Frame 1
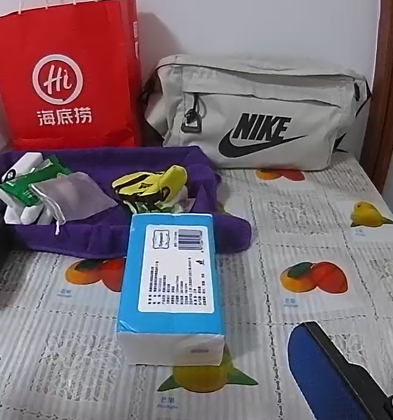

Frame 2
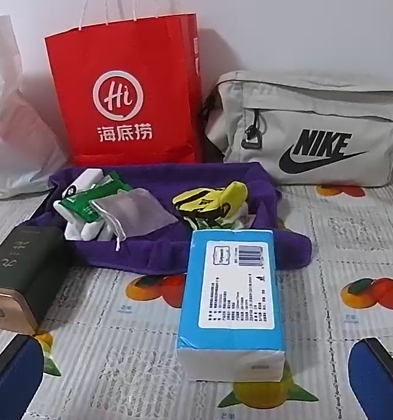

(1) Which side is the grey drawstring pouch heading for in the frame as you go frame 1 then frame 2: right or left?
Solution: Right.
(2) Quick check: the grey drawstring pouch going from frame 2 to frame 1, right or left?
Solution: Left.
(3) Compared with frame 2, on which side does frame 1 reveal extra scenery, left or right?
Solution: Right.
